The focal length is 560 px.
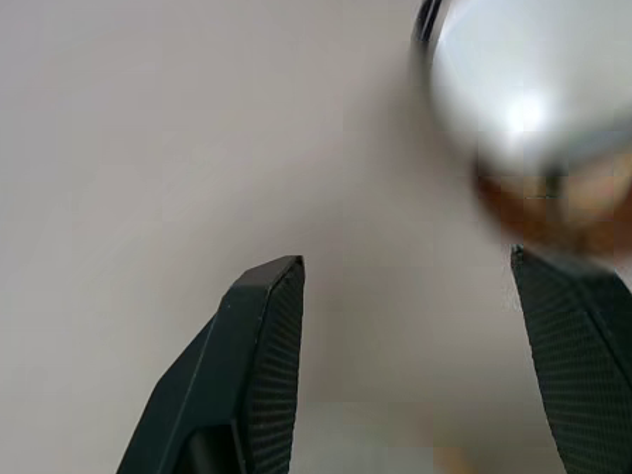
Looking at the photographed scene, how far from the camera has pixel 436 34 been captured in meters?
0.19

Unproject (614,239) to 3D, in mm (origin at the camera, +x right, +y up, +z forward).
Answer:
(128, -1, 233)

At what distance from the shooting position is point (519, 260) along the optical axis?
0.326 ft

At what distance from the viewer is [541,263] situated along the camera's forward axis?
0.09m

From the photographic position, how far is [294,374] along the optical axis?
8.8 cm

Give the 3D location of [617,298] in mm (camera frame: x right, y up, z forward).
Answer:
(40, -8, 72)

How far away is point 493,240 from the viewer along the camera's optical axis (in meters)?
0.26

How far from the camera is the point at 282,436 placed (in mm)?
79

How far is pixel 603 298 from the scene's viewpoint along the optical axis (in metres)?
0.07

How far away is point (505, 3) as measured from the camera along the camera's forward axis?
0.18 meters

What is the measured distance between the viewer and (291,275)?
0.09m
